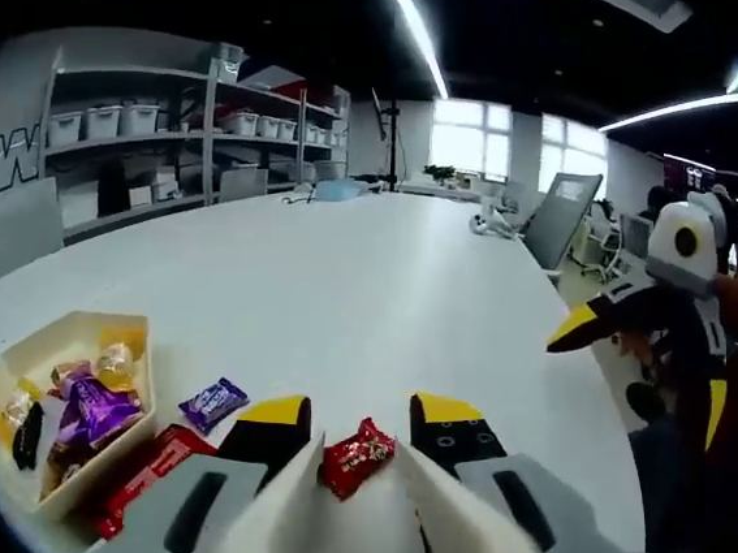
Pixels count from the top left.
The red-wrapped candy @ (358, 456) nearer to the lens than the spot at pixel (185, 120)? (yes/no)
yes
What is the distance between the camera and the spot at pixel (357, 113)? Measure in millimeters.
4728 millimeters, roughly.
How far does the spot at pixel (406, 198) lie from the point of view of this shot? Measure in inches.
54.0 inches from the camera.
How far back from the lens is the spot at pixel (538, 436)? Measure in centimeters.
Roughly 13.1 centimeters from the viewpoint.
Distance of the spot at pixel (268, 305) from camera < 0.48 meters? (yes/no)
yes
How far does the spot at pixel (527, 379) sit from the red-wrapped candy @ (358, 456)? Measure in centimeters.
Roughly 15.1 centimeters in a straight line.
